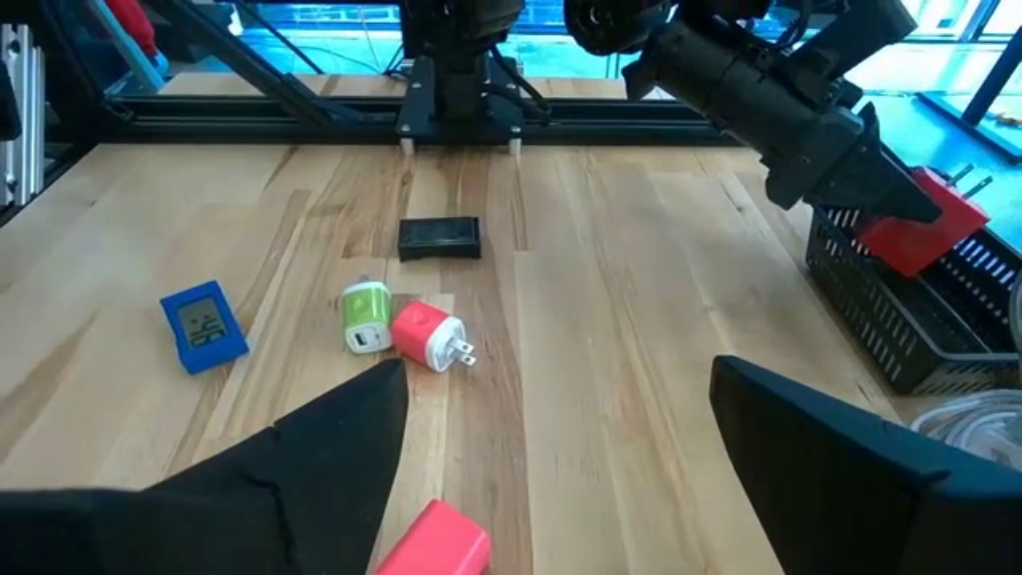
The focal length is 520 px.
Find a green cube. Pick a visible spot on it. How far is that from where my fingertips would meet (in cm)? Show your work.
Where the fingertips would meet: pixel (571, 375), depth ≈ 10.9 cm
Green cube: pixel (368, 313), depth ≈ 30.9 cm
Forward = object depth - fingertip depth = 30.9 - 10.9 = 20.0 cm
Right of the fingertips ≈ -10.2 cm
Down from the fingertips ≈ -0.3 cm
Total distance = √(forward² + right² + down²) = √(20.0² + (-10.2)² + (-0.3)²) = 22.5 cm
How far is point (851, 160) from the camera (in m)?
0.307
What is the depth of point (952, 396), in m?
0.306
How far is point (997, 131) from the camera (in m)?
2.479
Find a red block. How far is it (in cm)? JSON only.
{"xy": [422, 336], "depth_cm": 30.0}
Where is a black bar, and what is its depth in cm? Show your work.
Pixel: (439, 237)
Edges: (397, 240), (479, 236)
Size in pixels = √((479 - 397)² + (240 - 236)²) = 82 px
Real size ≈ 6.0 cm
Distance = focal length × real size / size in pixels = 520 × 6.0 / 82 = 38.0 cm
